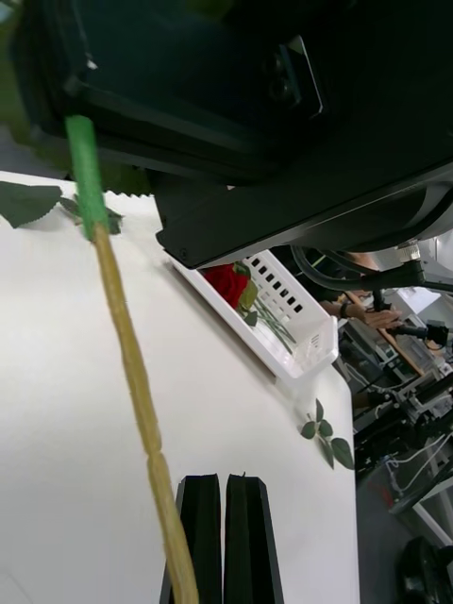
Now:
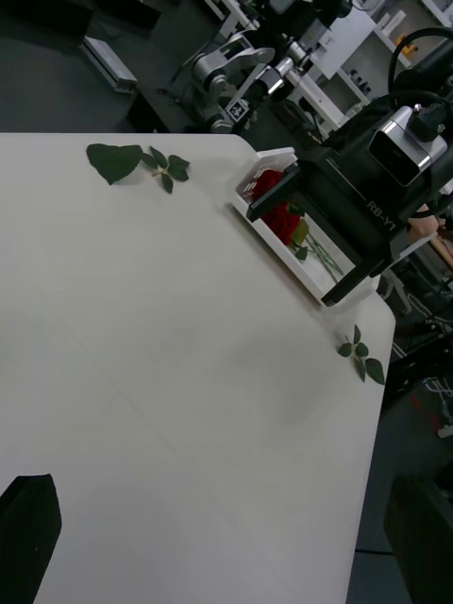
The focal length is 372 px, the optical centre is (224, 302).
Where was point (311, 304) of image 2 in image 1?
[266, 377]
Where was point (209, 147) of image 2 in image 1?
[146, 205]
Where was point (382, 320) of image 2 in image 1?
[339, 391]
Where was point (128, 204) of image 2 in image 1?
[38, 252]
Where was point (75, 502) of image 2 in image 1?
out of view
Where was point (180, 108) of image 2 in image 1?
hidden
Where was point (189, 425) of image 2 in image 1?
[106, 582]
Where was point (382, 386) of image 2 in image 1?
[352, 471]
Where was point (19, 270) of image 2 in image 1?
out of view
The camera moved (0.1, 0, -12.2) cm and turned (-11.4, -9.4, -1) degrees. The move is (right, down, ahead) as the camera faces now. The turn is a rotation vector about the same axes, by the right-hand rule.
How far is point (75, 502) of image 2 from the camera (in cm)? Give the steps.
Match in image 1: out of view, so can't triangulate
Depth ≈ 30.8 cm
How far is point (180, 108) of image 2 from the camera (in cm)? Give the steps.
Match in image 1: hidden, so can't triangulate
Depth ≈ 249.2 cm
